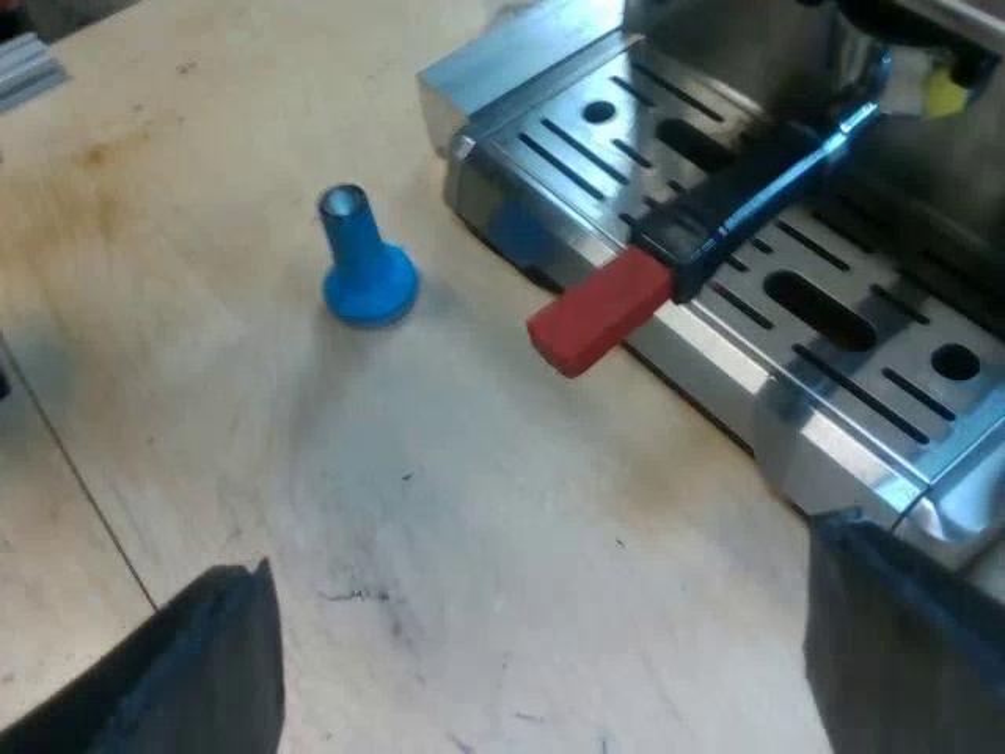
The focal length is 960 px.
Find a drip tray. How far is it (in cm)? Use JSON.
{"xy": [544, 110], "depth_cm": 50.6}
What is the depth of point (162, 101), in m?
0.637
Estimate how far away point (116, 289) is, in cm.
54.2
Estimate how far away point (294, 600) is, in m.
0.423
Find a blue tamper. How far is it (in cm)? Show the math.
Pixel: (365, 269)
Edge pixels: (365, 192), (373, 325)
Apparent span = sqrt((373 - 365)^2 + (325 - 192)^2) = 133 px
Actual span: about 7.0 cm
Distance from the camera = focal length * actual span / apparent span = 960 * 7.0 / 133 = 50.5 cm
